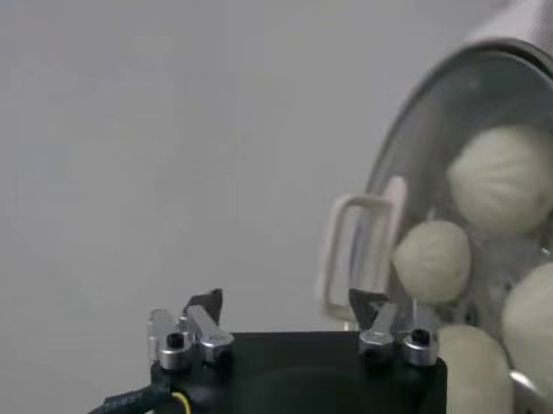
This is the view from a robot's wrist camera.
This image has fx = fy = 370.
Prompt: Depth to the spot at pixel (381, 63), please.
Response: 0.576 metres.

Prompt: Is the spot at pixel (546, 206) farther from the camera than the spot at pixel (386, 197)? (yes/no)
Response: No.

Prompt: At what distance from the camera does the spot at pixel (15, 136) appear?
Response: 0.555 metres.

